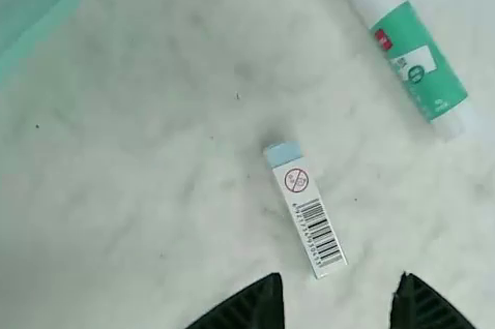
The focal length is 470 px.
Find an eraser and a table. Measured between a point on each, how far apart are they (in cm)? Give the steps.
Eraser: pixel (307, 211), depth ≈ 19.8 cm
Table: pixel (124, 182), depth ≈ 19.9 cm
Offset across the image ≈ 7.8 cm
Depth offset = 19.9 − 19.8 = 0.1 cm
Total distance = √(offset across the image² + depth offset²) = √(7.8² + 0.1²) = 7.8 cm
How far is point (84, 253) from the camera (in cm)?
19.8
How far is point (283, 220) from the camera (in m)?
0.21
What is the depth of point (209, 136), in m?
0.20
